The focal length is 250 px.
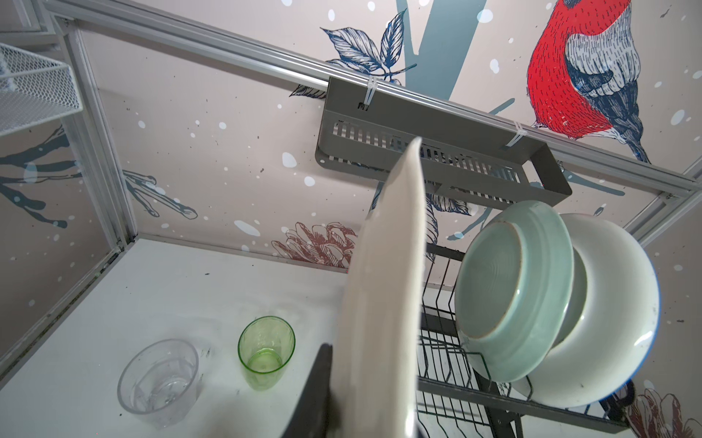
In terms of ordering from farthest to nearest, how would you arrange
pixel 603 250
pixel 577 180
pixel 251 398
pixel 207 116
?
1. pixel 577 180
2. pixel 207 116
3. pixel 251 398
4. pixel 603 250

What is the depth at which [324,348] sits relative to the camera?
0.291 ft

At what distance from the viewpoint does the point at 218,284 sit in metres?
0.528

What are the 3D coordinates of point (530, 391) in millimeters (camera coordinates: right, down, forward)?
(183, 169, 249)

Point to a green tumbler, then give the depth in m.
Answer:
[265,353], 0.444 m

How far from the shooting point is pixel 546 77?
0.444 meters

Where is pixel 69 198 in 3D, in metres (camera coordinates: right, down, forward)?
(-0.513, -0.026, 0.451)

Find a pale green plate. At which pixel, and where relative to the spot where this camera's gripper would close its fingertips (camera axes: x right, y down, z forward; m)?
[512, 288], offset (0.164, 0.019, 0.153)

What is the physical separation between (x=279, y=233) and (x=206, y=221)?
0.567ft

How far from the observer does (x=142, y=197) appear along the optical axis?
548 mm

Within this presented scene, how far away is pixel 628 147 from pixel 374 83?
55.7 cm

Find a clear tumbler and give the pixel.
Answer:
[160,380]

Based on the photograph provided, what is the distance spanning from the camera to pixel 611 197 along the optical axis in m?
0.578

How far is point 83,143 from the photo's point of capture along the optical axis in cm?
44.0

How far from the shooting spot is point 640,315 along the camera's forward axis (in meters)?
0.192

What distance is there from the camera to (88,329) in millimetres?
406

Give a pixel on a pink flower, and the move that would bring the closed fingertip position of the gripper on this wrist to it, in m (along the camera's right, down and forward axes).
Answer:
(322,246), offset (-0.070, 0.030, 0.553)

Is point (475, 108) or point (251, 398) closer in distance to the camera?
point (251, 398)

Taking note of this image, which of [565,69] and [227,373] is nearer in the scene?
[227,373]

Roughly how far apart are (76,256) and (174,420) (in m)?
0.383

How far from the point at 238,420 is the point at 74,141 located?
522 millimetres
